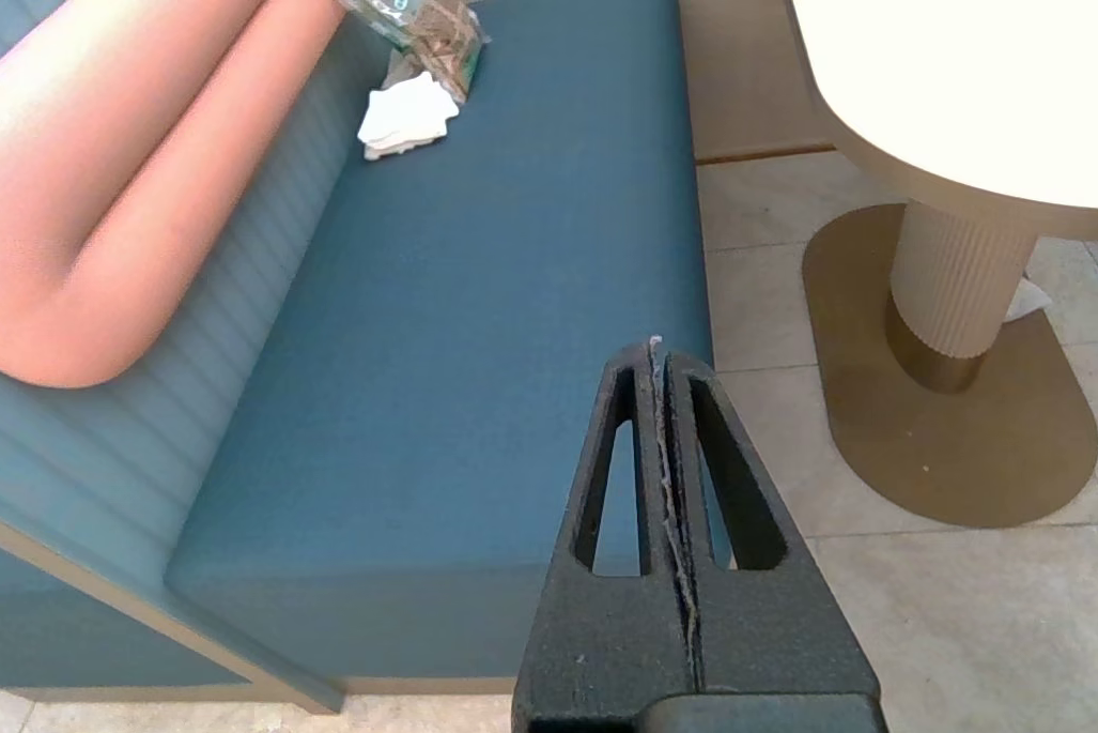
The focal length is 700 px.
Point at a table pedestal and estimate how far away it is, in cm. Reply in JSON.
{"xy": [956, 405], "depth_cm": 110.6}
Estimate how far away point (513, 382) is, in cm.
73.7
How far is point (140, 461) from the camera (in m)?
0.704
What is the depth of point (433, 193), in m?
0.969
